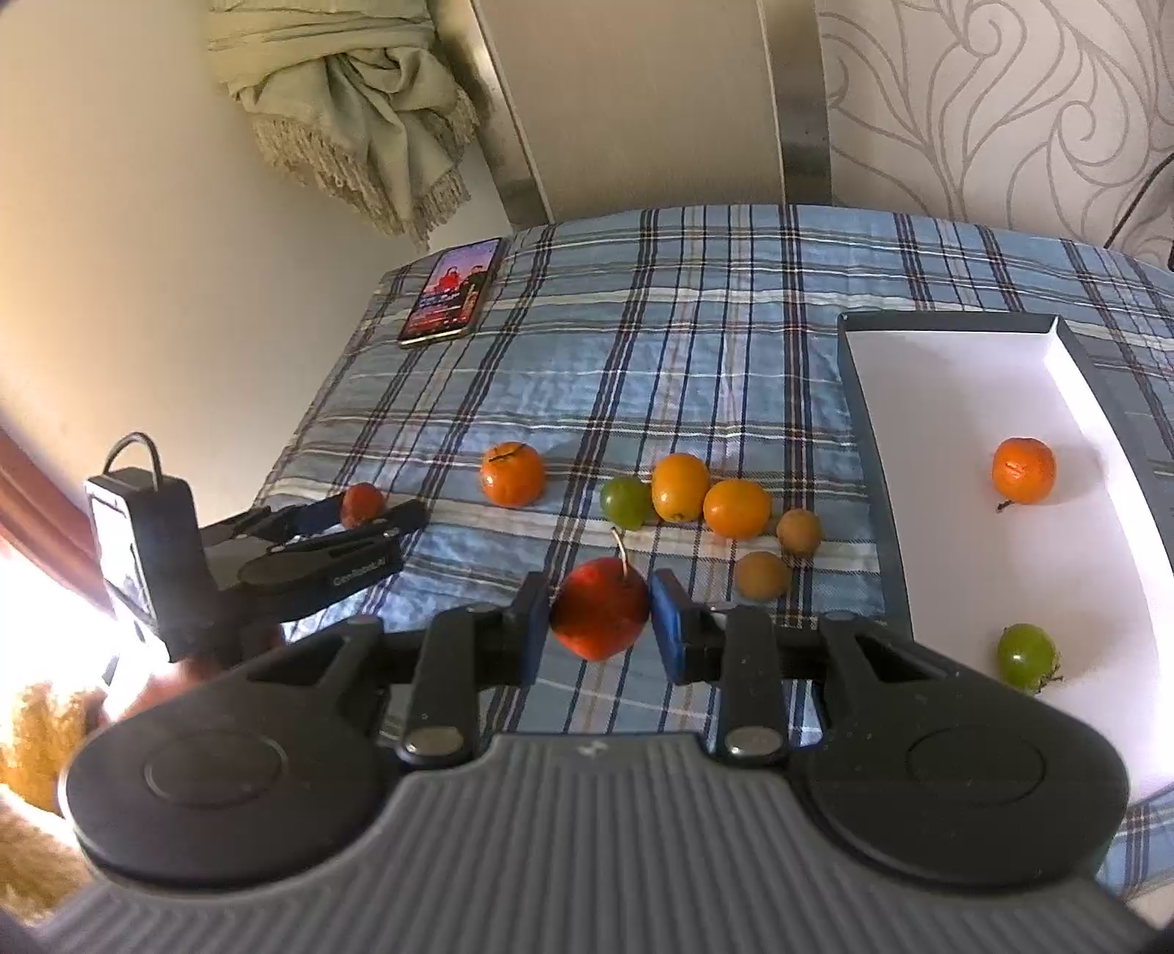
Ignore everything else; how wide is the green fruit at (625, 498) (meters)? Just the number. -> 0.028
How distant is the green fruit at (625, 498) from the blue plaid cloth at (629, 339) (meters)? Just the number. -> 0.158
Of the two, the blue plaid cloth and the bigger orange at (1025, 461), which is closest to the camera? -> bigger orange
